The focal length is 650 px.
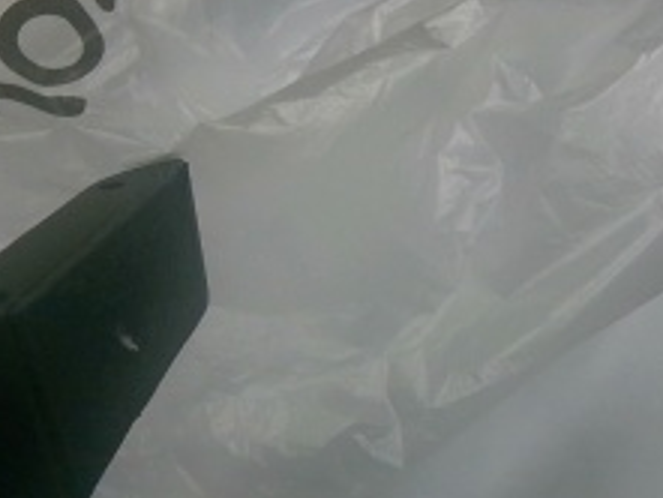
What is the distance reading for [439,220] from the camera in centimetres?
16.4

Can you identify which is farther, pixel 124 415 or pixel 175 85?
pixel 175 85

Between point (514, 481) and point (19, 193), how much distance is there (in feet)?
0.398

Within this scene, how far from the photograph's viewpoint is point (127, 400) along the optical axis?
3.23 inches

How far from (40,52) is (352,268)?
0.098 metres

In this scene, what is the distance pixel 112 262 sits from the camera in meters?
0.078

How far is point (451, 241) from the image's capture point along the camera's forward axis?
16.2 centimetres

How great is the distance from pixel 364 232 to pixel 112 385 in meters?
0.092

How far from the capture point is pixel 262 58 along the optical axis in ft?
0.616

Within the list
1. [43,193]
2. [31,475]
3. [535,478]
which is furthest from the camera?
[43,193]

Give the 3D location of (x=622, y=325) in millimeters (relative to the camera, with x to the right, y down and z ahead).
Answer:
(70, 19, 149)

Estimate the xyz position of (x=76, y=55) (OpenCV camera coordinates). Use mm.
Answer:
(-65, -51, 182)

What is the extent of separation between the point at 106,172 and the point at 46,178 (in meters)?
0.013

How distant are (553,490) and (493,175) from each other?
0.081 m

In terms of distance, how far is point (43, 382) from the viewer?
0.068 metres

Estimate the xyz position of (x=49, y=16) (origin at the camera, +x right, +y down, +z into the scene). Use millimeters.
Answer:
(-72, -61, 181)

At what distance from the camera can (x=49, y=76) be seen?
0.179 m

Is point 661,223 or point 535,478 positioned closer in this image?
point 535,478

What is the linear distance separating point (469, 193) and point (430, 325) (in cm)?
4.2

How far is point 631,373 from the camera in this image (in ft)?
0.464

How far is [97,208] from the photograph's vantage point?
84 millimetres

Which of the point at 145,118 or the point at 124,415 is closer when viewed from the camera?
the point at 124,415

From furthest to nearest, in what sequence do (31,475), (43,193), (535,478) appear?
1. (43,193)
2. (535,478)
3. (31,475)
